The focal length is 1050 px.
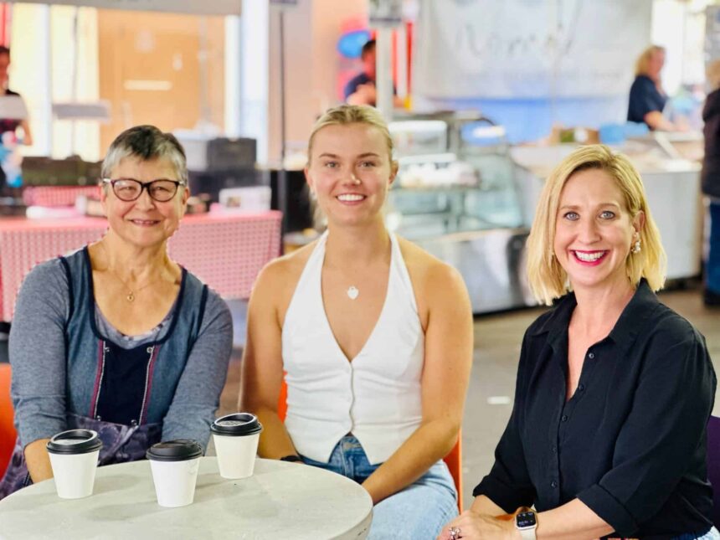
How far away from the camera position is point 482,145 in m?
7.54

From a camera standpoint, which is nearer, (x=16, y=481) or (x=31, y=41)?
(x=16, y=481)

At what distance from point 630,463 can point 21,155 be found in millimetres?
5509

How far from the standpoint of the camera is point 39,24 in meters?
10.2

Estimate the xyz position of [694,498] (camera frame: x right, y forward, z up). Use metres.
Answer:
(0.67, 2.08, -0.45)

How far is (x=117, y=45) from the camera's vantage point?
448 inches

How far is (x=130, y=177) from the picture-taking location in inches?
102

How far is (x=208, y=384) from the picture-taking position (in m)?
2.57

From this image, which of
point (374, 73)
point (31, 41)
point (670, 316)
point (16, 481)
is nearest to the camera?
point (670, 316)

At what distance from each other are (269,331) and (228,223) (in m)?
3.96

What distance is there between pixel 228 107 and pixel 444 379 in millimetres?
10118

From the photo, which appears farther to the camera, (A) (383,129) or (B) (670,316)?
(A) (383,129)

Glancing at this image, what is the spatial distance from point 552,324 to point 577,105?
7545mm

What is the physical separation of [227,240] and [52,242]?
43.2 inches

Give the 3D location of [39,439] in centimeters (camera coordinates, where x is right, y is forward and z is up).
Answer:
(-74, 243, -39)

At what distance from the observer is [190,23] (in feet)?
37.2

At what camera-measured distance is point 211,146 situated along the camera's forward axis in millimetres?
7012

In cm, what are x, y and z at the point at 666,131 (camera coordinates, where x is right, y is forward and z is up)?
(279, 953, 127)

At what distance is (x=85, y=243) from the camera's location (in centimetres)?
610

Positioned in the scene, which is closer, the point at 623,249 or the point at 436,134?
the point at 623,249

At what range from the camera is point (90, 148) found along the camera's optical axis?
369 inches

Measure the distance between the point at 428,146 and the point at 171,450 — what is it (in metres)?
5.60

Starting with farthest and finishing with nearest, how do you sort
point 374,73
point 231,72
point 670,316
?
point 231,72 > point 374,73 > point 670,316
